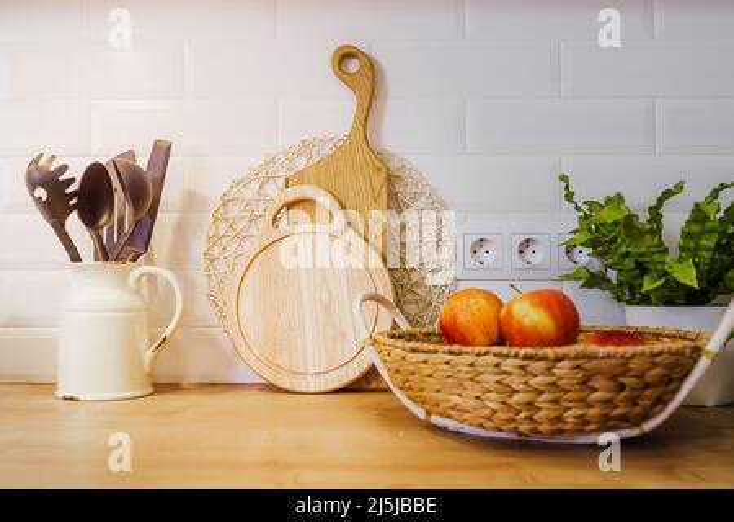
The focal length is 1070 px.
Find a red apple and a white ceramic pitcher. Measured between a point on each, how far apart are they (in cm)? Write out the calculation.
Red apple: at (540, 320), depth ~ 119.9 cm
White ceramic pitcher: at (108, 333), depth ~ 137.4 cm
Gap across the image ~ 52.8 cm
Depth gap = 137.4 - 119.9 = 17.5 cm
Distance = sqrt(gap across the image**2 + depth gap**2) = sqrt(52.8**2 + 17.5**2) = 55.6 cm
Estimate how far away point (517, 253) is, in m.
1.494
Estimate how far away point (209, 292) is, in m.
1.496
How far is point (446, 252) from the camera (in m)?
1.498
